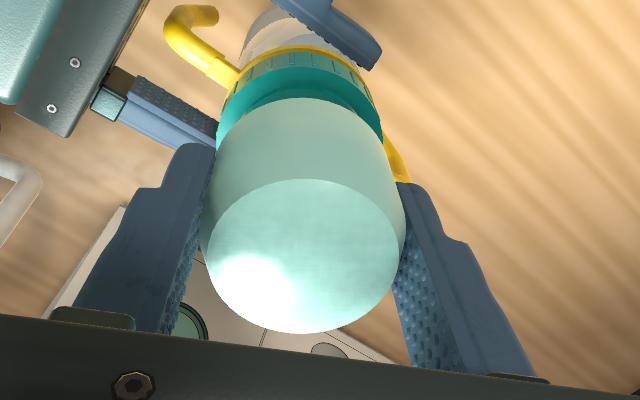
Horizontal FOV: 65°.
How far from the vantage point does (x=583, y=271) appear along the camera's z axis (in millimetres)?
383

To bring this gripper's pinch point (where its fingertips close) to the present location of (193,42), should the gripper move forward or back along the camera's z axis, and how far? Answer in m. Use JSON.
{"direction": "forward", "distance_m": 0.027}

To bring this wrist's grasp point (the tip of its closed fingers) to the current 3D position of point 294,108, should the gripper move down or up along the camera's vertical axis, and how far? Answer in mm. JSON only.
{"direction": "up", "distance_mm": 22}

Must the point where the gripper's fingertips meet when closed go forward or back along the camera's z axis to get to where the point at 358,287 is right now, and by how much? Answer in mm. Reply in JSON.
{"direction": "back", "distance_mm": 34}

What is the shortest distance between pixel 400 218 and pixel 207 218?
0.047 m

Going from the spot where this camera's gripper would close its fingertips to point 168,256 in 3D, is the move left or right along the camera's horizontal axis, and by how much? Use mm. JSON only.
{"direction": "left", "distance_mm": 24}

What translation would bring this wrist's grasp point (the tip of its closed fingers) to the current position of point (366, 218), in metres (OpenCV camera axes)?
(0.016, 0.006, -0.040)

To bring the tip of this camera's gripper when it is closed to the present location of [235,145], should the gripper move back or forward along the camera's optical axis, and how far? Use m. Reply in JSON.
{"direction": "back", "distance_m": 0.023}

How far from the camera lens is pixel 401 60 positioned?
29.7 cm

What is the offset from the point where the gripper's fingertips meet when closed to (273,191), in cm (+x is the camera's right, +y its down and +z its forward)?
(-0.4, 0.0, -4.3)

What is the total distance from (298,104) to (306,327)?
0.060 m

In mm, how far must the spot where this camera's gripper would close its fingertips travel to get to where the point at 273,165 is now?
40

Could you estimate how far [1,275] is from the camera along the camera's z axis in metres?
0.362

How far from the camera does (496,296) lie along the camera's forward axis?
392 mm

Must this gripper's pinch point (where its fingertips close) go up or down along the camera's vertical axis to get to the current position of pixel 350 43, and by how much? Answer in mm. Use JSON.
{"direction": "up", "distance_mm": 59}

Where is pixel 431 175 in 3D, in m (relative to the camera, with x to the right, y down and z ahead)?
(0.075, -0.016, 0.336)

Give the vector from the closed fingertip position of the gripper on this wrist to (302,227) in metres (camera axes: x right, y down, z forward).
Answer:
(0.002, 0.008, -0.043)

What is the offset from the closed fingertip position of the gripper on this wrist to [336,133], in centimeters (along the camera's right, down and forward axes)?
(1.0, -1.4, -2.8)

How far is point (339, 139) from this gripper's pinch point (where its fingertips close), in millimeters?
34

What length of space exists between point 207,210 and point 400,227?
4.7 centimetres
